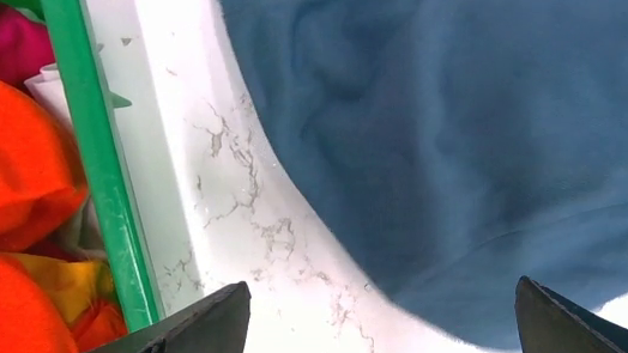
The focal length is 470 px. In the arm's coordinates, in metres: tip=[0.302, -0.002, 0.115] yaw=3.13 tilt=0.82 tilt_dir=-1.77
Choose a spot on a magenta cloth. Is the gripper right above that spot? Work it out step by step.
Magenta cloth: at (23, 43)
Where the gripper would land: (344, 253)
Offset right in the image ~ -0.126 m
Offset up in the image ~ 0.091 m
Image right, in the arm's axes = (cos(yaw), sin(yaw)) = (cos(3.13), sin(3.13)) = (-1.000, 0.012)
Image up, in the arm's axes = (-sin(yaw), cos(yaw)) = (-0.012, -1.000)
Move = offset right * image right + offset up * image up = -0.126 * (-1.000, 0.012) + 0.091 * (-0.012, -1.000) = (0.125, -0.093) m
Goal = tip + move = (0.302, -0.002) + (0.125, -0.093) = (0.427, -0.095) m
Length of the move = sqrt(0.125**2 + (-0.093)**2) = 0.156 m
Lined up (within 0.02 m)? 0.156 >= 0.02, so no
